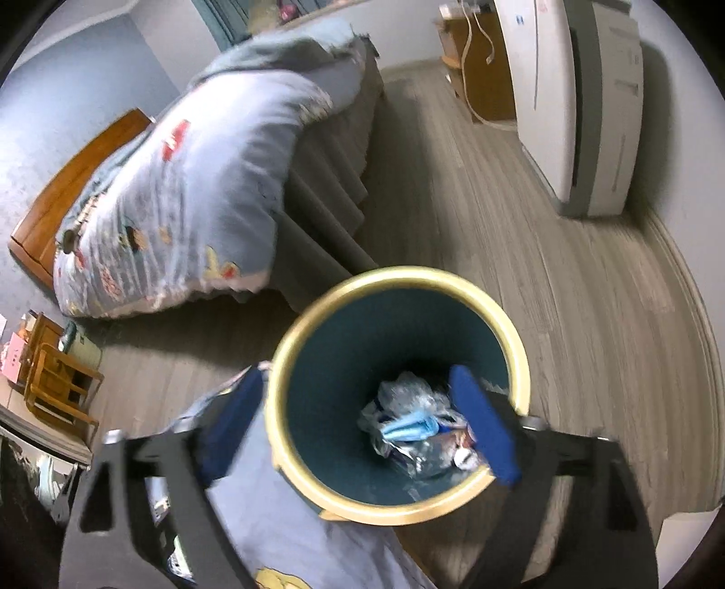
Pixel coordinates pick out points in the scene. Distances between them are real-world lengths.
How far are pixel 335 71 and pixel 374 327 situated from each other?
0.611m

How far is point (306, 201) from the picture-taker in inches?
15.39

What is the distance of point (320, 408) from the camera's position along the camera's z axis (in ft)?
1.102

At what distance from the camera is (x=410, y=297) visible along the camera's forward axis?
316 millimetres

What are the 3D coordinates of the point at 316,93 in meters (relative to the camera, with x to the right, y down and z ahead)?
(-0.064, -0.311, 0.340)

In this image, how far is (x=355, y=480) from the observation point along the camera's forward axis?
0.273 meters

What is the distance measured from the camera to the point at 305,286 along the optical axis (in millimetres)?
485

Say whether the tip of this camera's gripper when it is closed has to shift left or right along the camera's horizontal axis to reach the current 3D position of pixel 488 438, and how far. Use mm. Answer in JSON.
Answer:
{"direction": "right", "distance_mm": 42}

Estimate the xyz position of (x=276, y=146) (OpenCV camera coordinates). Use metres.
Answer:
(-0.090, -0.165, 0.264)

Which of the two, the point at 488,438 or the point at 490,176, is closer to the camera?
the point at 488,438

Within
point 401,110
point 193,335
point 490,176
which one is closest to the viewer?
point 490,176

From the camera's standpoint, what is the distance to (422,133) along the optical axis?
1024mm

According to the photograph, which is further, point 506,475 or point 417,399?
point 417,399

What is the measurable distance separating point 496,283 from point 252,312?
2.094 feet

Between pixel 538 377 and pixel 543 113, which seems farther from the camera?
pixel 543 113

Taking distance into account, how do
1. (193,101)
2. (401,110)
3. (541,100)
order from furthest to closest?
(401,110) → (541,100) → (193,101)

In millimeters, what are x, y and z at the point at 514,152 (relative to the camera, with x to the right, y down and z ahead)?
(544, -502, 767)

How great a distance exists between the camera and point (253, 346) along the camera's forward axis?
68.5 cm

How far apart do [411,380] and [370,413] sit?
87 millimetres

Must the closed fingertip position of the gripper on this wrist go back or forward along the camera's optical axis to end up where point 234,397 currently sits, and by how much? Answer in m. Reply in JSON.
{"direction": "back", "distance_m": 0.044}

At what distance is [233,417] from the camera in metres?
0.080

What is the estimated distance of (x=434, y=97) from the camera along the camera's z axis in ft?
4.194

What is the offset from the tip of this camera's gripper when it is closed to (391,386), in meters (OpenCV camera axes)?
(0.050, 0.103, 0.288)

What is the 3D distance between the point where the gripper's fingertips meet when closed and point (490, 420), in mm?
66

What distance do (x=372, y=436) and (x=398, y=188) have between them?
73.2cm

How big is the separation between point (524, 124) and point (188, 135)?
34.14 inches

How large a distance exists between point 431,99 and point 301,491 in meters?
1.762
